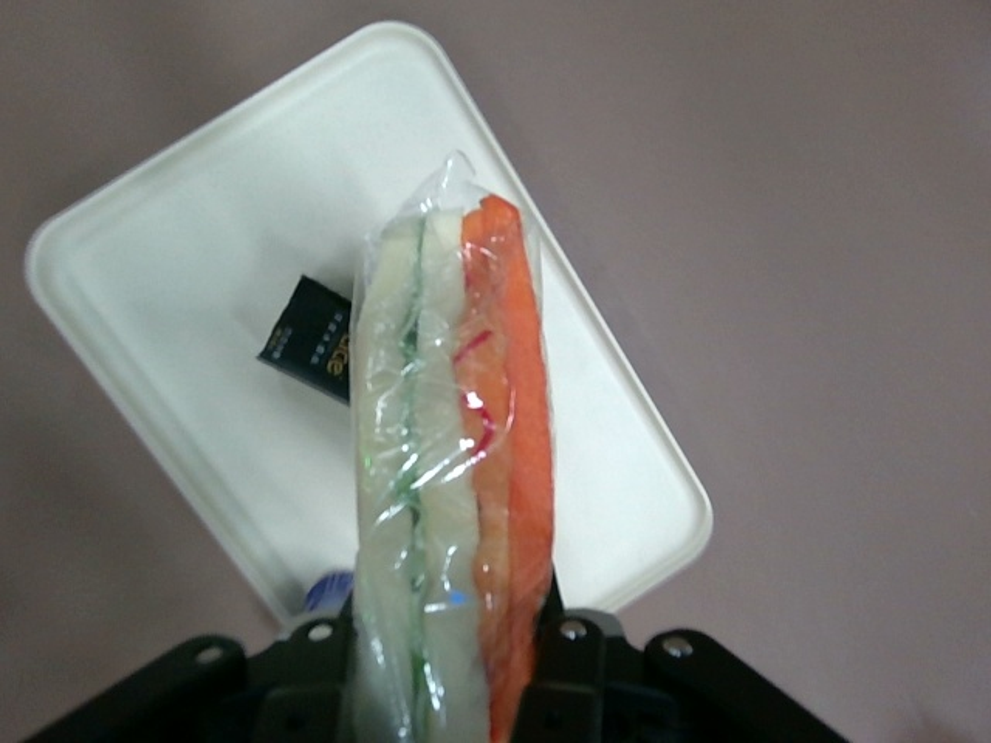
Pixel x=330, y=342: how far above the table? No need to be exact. around 3 centimetres
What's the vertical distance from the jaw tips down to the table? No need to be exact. around 22 centimetres
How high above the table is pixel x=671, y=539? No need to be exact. around 0 centimetres
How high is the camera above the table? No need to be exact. around 37 centimetres
